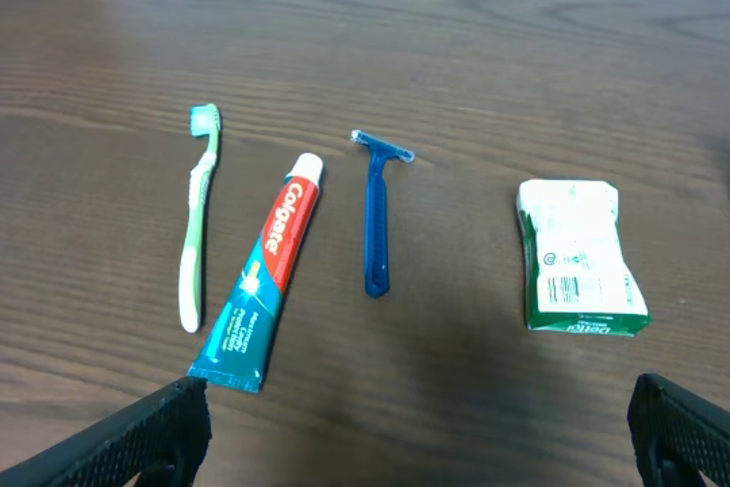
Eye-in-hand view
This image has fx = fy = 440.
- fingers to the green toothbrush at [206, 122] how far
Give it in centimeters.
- 28.8 cm in a straight line.
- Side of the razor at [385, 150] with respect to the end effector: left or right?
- It's left for the razor at [385, 150].
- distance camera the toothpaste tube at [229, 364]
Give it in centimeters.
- Estimated at 20.3 cm.
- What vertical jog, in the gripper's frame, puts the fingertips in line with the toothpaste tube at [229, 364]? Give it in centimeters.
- The gripper's vertical error to the toothpaste tube at [229, 364], expressed in its own frame, is 6.7 cm down.
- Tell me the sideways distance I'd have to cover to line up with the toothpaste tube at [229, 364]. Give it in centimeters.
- Roughly 8.4 cm to the left for the toothpaste tube at [229, 364].
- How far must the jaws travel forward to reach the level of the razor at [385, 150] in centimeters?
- Looks like 22.3 cm.
